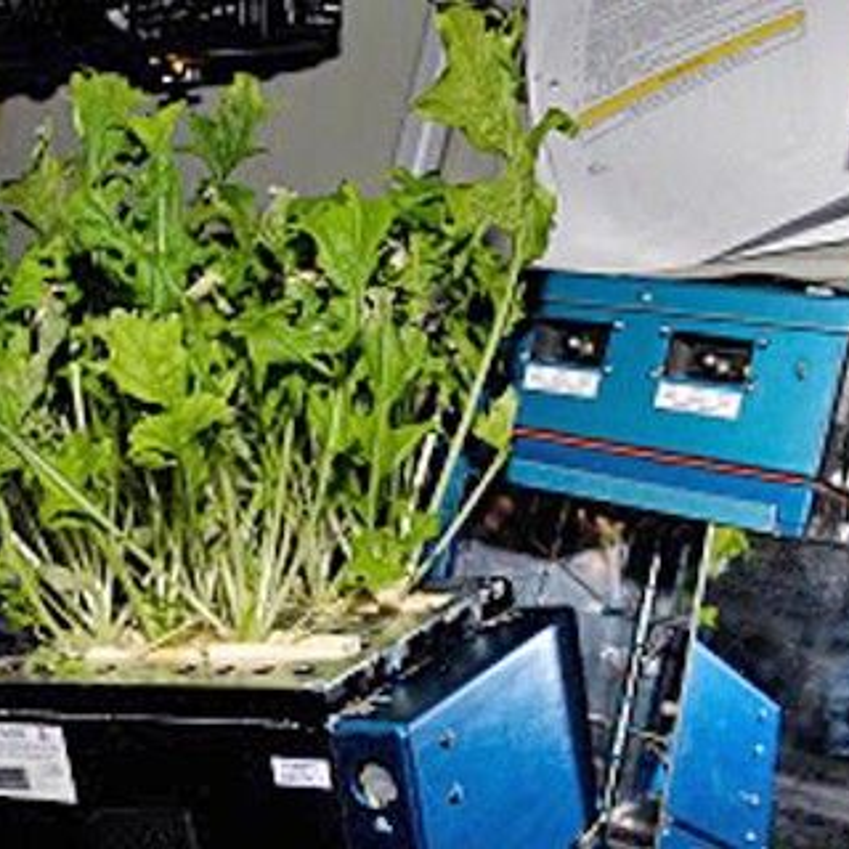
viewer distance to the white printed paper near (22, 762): 1.21 meters
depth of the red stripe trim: 1.27 meters
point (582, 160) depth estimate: 1.46 meters
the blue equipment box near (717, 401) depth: 1.26 meters
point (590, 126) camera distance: 1.46 meters
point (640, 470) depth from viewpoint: 1.28 meters
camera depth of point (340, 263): 1.16 meters
